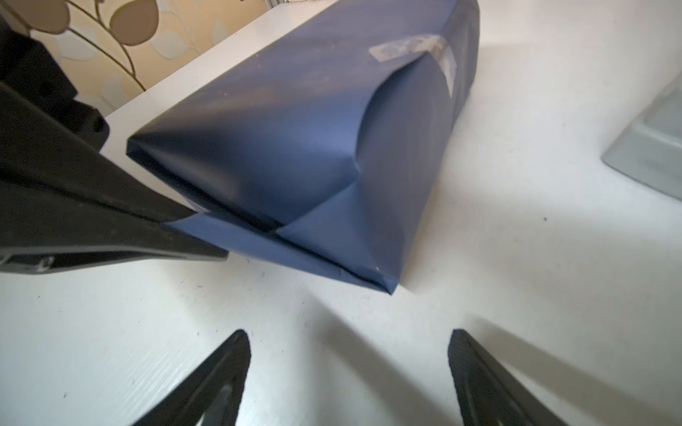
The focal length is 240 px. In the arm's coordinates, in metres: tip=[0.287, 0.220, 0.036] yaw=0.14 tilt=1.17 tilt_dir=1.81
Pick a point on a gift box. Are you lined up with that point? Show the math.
Gift box: at (302, 149)
Going straight down, the gripper lands at: (359, 356)
Error right in the picture ≈ -0.004 m
Error up in the picture ≈ 0.048 m
Picture right, in the arm's axes = (cos(yaw), sin(yaw)) = (cos(0.14), sin(0.14)) = (0.990, 0.140)
Picture up, in the arm's axes = (-sin(yaw), cos(yaw)) = (-0.140, 0.990)
Move = error right * picture right + error up * picture up = -0.004 * (0.990, 0.140) + 0.048 * (-0.140, 0.990) = (-0.011, 0.047) m
Goal = tip + move = (0.287, 0.220) + (-0.011, 0.047) = (0.276, 0.267) m
Length of the move = sqrt((-0.011)^2 + 0.047^2) = 0.048 m
Lined up (within 0.02 m)? 0.048 >= 0.02, so no
